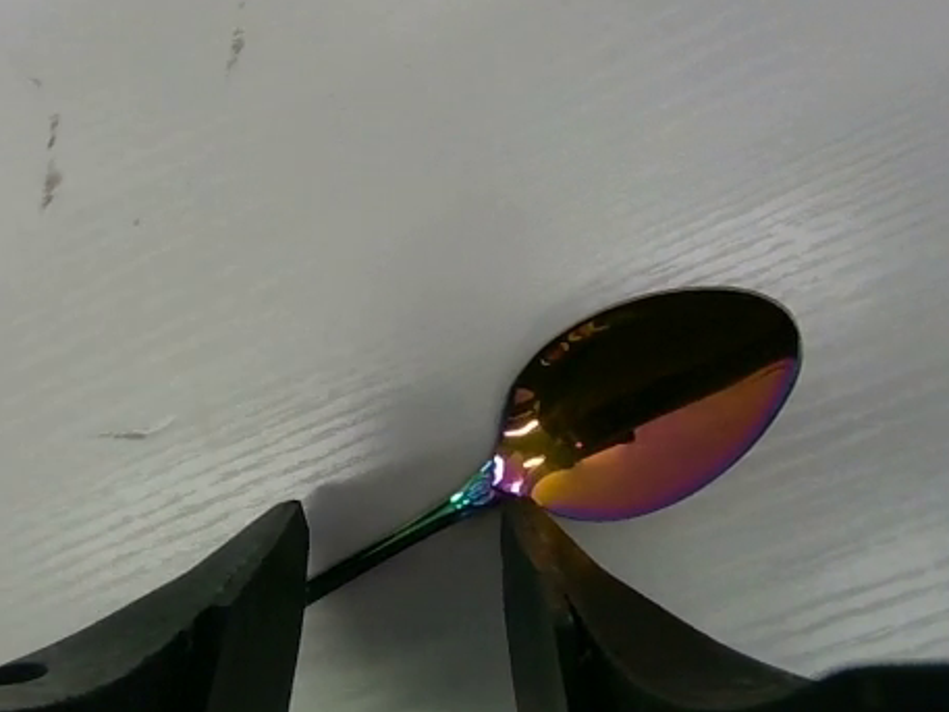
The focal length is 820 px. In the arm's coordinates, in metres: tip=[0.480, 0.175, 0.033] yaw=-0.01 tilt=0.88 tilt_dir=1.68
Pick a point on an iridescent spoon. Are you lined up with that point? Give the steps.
Iridescent spoon: pixel (646, 399)
Going straight down, the gripper lands at: (409, 516)
Offset right in the image ≈ 0.044 m
Offset up in the image ≈ 0.021 m
Image right, in the arm's axes = (cos(yaw), sin(yaw)) = (cos(-0.01), sin(-0.01)) = (1.000, -0.010)
Image up, in the arm's axes = (-sin(yaw), cos(yaw)) = (0.010, 1.000)
Move = offset right × image right + offset up × image up = 0.044 × (1.000, -0.010) + 0.021 × (0.010, 1.000) = (0.044, 0.021) m
New position = tip + move = (0.480, 0.175) + (0.044, 0.021) = (0.524, 0.196) m
Length of the move = √(0.044² + 0.021²) = 0.049 m
Lined up (within 0.02 m)? 0.049 ≥ 0.02, so no
